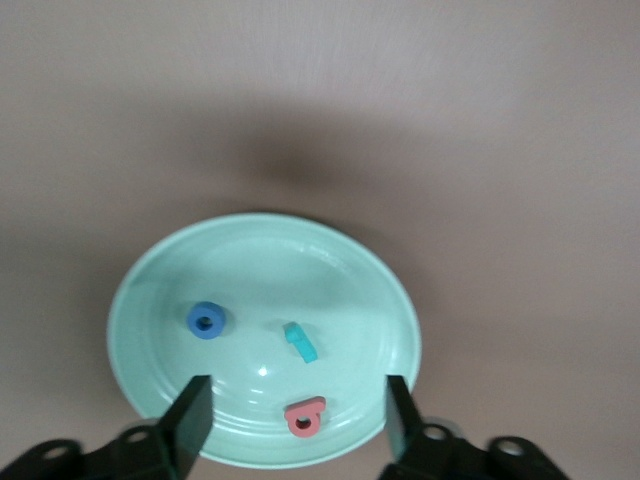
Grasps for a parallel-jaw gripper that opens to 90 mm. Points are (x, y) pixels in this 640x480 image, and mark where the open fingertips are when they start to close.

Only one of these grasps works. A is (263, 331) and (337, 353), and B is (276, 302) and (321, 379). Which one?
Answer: B

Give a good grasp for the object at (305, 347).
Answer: [[277, 305], [325, 375]]

